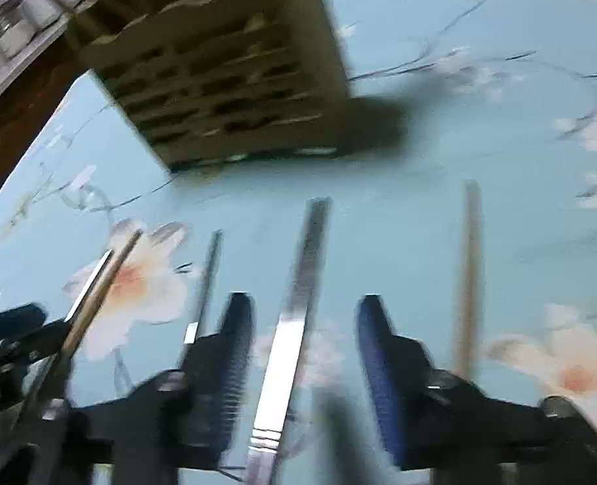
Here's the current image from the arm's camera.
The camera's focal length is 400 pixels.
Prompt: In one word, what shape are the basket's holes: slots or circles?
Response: slots

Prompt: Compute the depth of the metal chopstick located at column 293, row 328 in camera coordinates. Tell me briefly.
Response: Somewhere near 177 millimetres.

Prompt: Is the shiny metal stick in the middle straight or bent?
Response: straight

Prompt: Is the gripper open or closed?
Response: open

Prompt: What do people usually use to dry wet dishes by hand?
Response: a dish towel

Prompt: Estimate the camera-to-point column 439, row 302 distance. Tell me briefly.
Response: About 159 millimetres.

